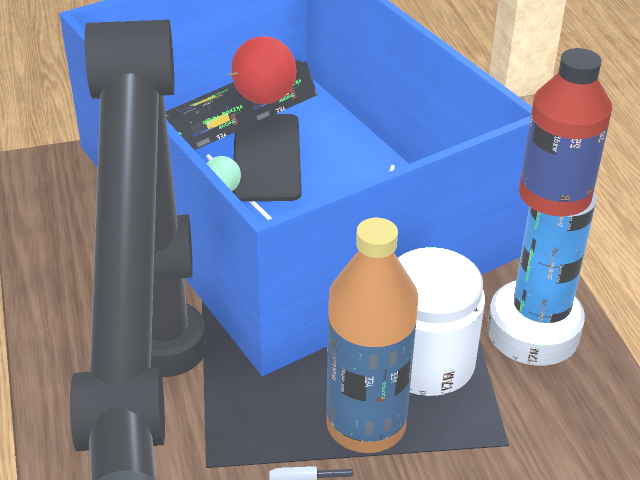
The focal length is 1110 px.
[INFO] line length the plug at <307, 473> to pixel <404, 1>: 241 cm
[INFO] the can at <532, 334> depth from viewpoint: 98 cm
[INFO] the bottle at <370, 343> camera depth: 84 cm
